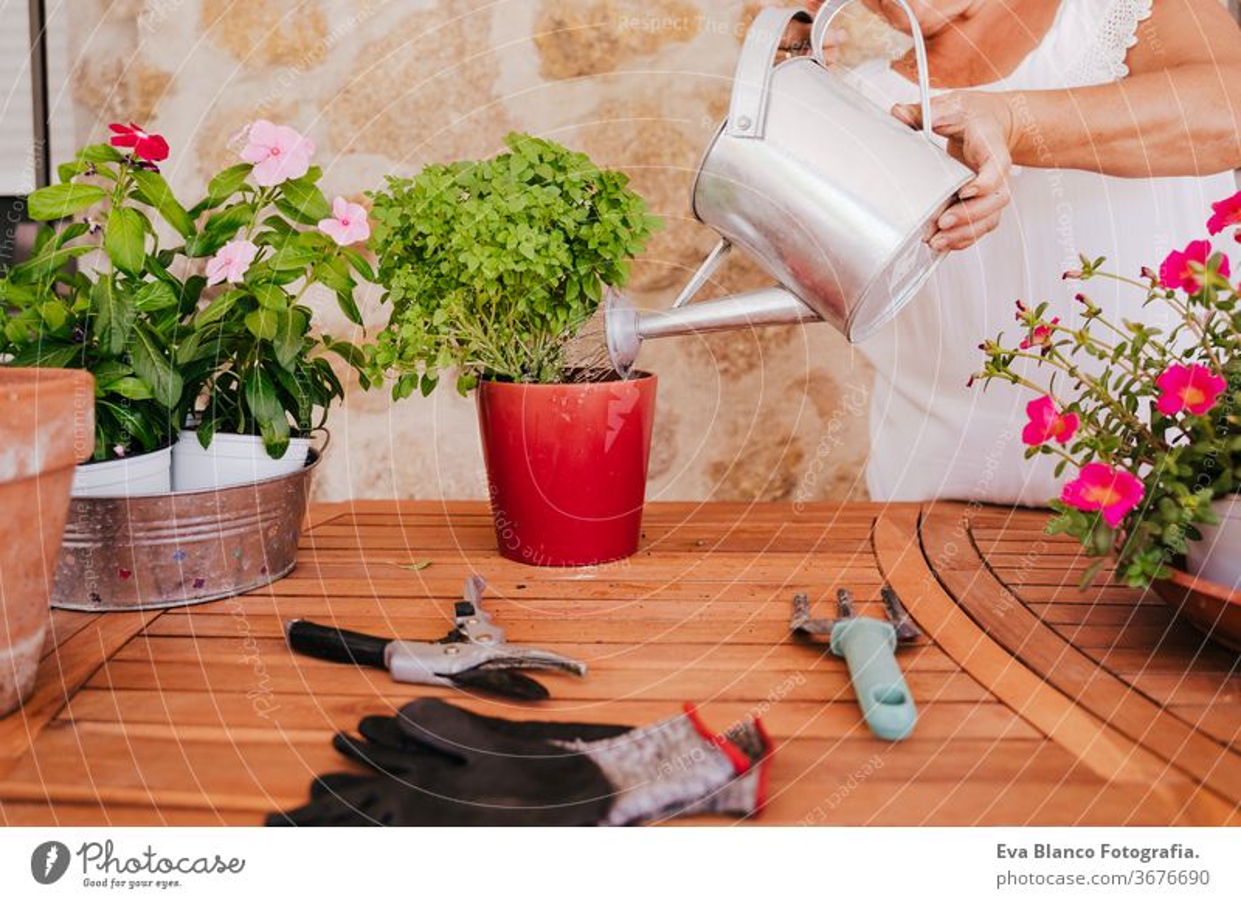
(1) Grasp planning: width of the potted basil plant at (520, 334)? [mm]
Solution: Maybe 218 millimeters.
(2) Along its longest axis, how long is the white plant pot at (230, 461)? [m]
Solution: Around 0.10 meters long.
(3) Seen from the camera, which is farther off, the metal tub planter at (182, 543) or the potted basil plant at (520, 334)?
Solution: The potted basil plant is farther.
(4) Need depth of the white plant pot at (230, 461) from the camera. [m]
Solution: Maybe 0.93 meters.
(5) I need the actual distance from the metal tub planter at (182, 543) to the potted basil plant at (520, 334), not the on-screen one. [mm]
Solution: Just about 321 millimeters.
